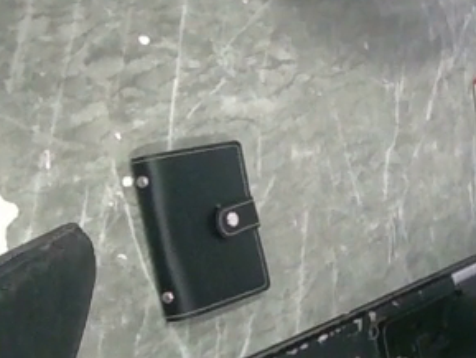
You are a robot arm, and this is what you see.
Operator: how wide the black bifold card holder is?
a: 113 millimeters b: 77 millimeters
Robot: b
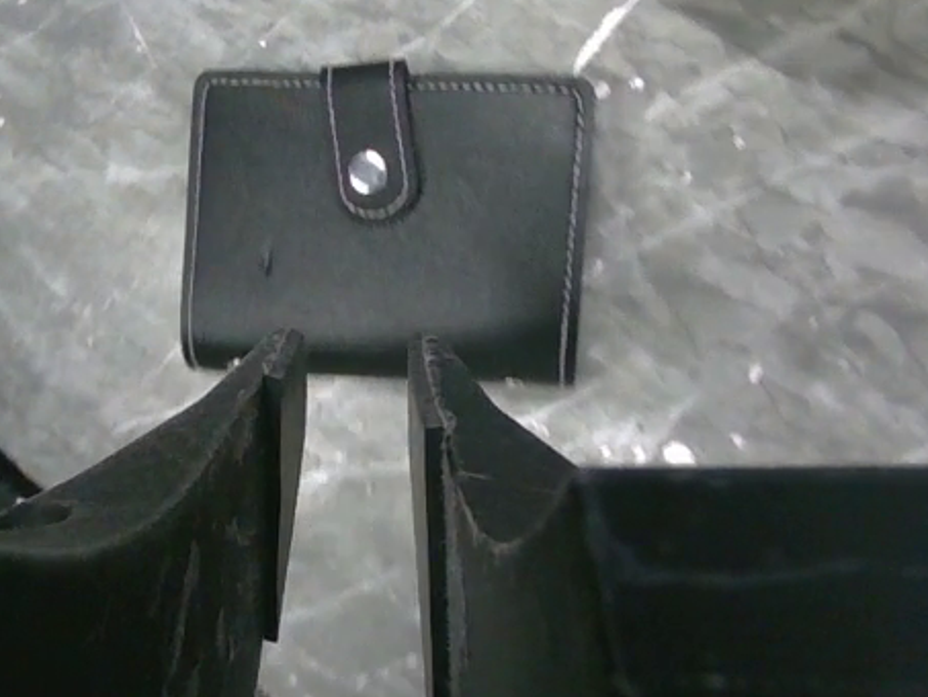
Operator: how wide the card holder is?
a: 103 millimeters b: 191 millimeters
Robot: a
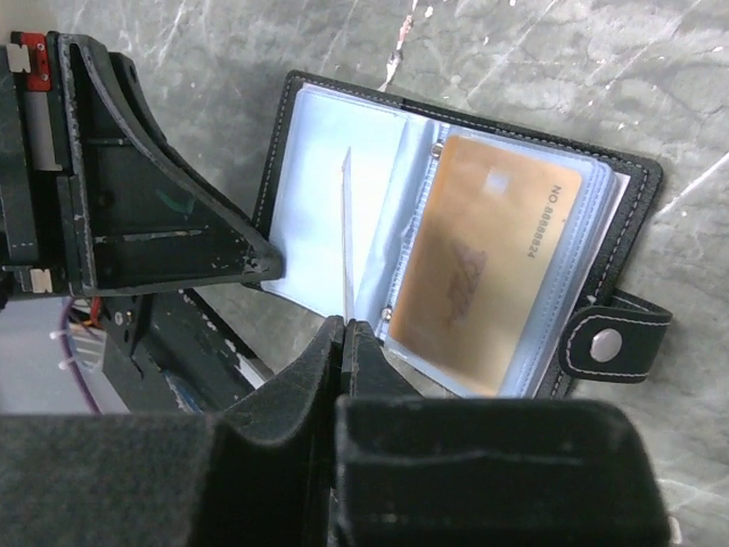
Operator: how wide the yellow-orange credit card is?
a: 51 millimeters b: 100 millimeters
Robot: a
